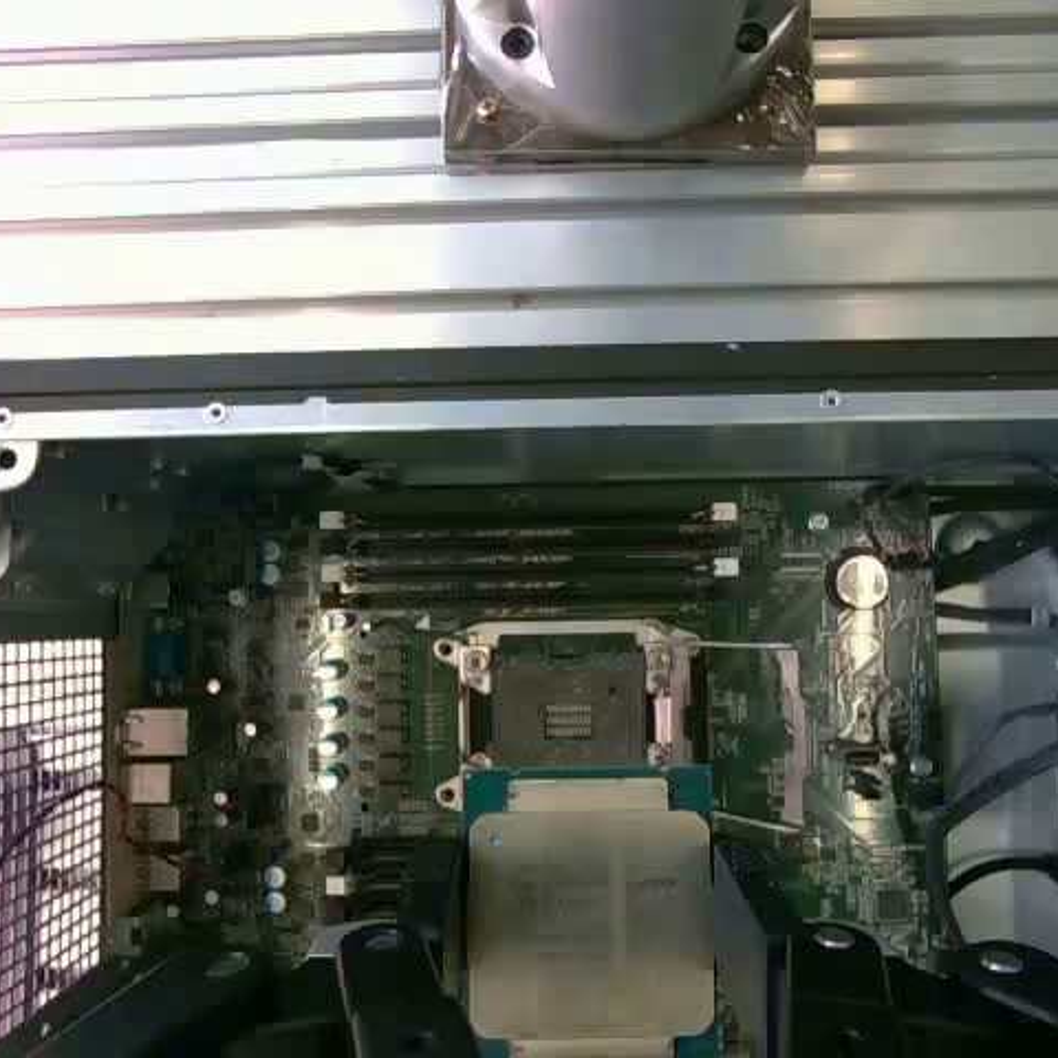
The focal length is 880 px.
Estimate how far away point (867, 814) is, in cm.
33.2
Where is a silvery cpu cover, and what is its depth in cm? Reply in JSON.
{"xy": [549, 78], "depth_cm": 35.0}
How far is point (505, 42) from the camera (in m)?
0.349
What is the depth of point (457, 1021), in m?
0.087
